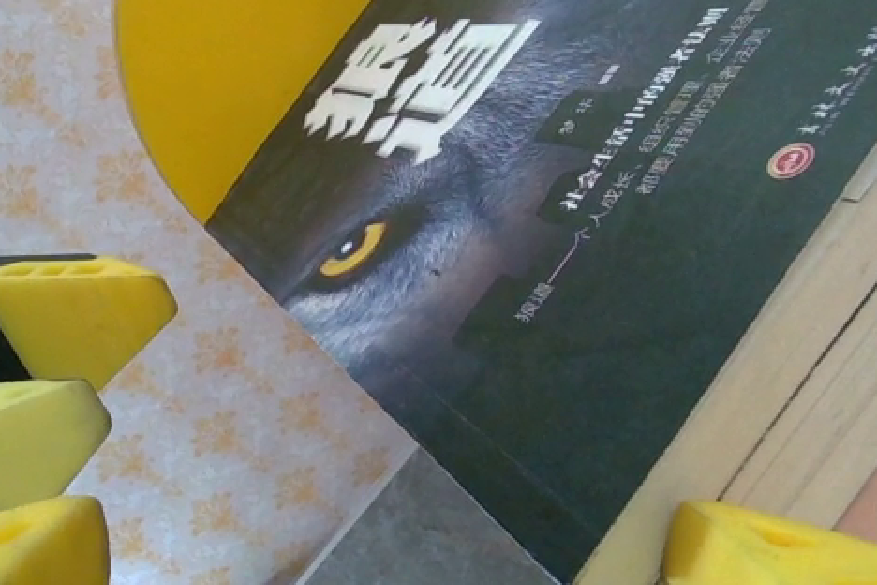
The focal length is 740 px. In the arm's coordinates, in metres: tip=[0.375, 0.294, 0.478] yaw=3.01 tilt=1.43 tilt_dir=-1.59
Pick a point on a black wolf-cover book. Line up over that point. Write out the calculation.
Black wolf-cover book: pixel (533, 201)
Where the gripper would land: (447, 574)
Offset right in the picture ≈ 0.028 m
Offset up in the picture ≈ 0.060 m
Picture right, in the arm's axes = (cos(yaw), sin(yaw)) = (cos(3.01), sin(3.01)) = (-0.991, 0.131)
Picture up, in the arm's axes = (-sin(yaw), cos(yaw)) = (-0.131, -0.991)
Move = offset right × picture right + offset up × picture up = 0.028 × (-0.991, 0.131) + 0.060 × (-0.131, -0.991) = (-0.036, -0.056) m
Target = tip + move = (0.375, 0.294) + (-0.036, -0.056) = (0.339, 0.238) m
Distance to move = √((-0.036)² + (-0.056)²) = 0.067 m
Lined up before moving (within 0.02 m)? 0.067 ≥ 0.02, so no
